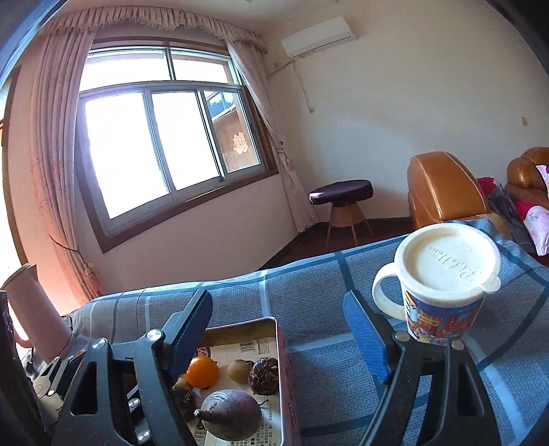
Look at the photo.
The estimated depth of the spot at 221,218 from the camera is 1629 mm.
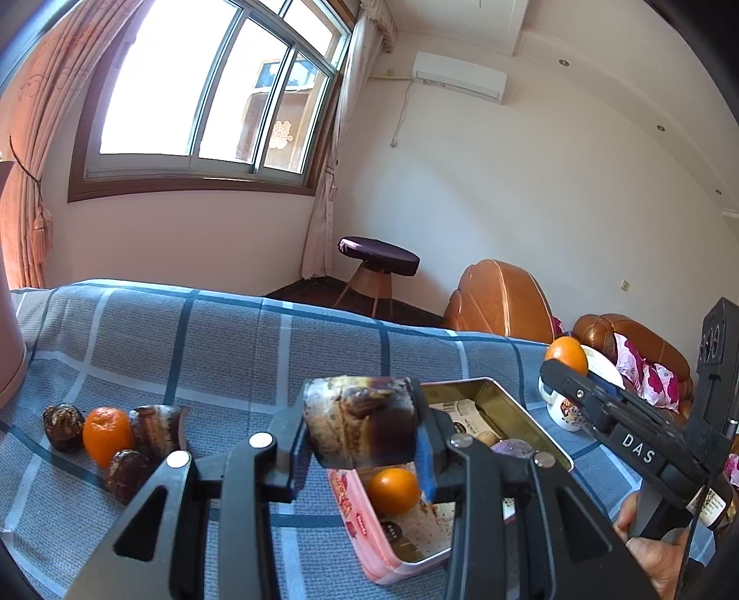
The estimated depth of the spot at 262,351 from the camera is 257 mm.
